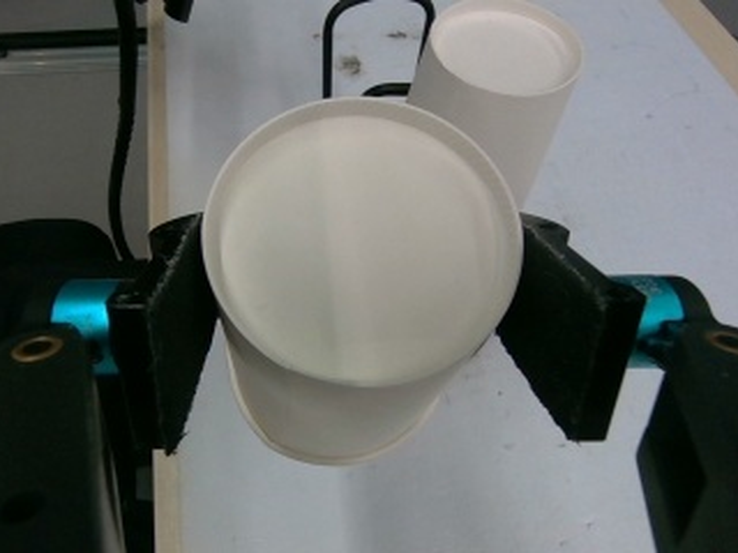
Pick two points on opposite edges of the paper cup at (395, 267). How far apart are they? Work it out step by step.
True span ~ 5.7 cm
Endpoints: (223, 308), (519, 239)
Span in the image = sqrt((519 - 223)**2 + (308 - 239)**2) = 304 px
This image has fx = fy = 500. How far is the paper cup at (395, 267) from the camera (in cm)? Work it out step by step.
Distance = focal length * true span / span in the image = 500 * 5.7 / 304 = 9.4 cm
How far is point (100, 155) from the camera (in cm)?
124.1
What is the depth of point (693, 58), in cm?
46.8
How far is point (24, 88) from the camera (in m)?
1.358
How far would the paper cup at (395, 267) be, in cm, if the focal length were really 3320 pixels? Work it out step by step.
Distance = focal length * true span / span in the image = 3320 * 5.7 / 304 = 62.2 cm
